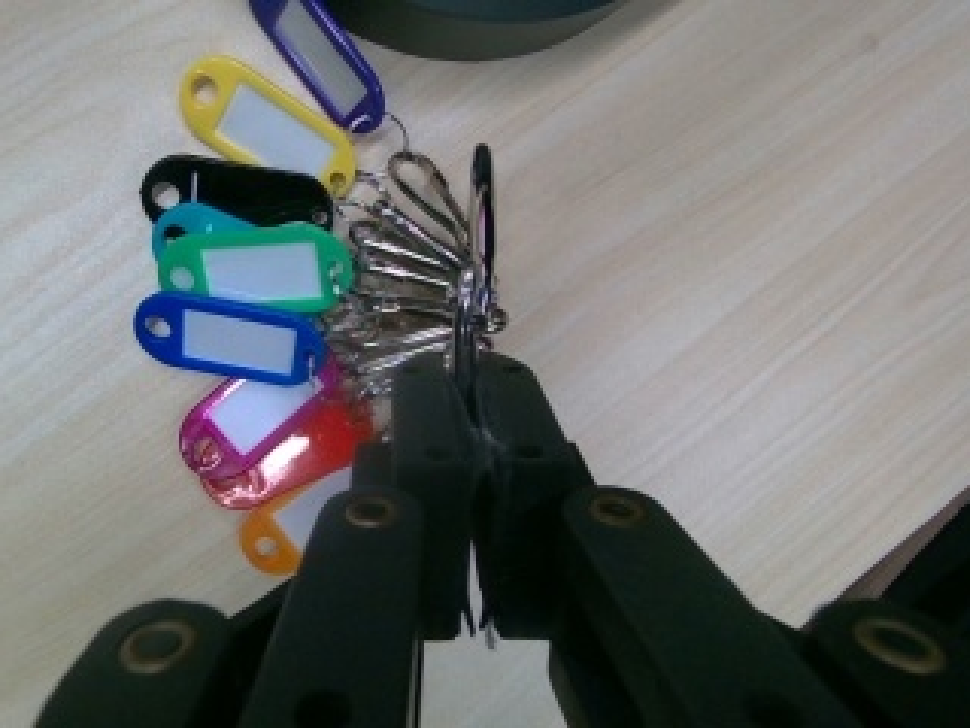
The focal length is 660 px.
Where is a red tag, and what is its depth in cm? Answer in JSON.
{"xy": [286, 459], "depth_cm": 17.5}
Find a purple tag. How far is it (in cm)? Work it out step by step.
Position in the image: (319, 53)
Edges: (300, 74), (348, 37)
Size in pixels = √((348 − 300)² + (74 − 37)²) = 61 px
Actual size ≈ 1.6 cm
Distance from the camera = focal length × actual size / size in pixels = 660 × 1.6 / 61 = 17.3 cm
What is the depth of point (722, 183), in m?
0.196
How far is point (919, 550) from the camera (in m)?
0.291
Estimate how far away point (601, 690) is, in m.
0.066
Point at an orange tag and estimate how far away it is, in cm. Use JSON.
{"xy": [274, 535], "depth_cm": 18.0}
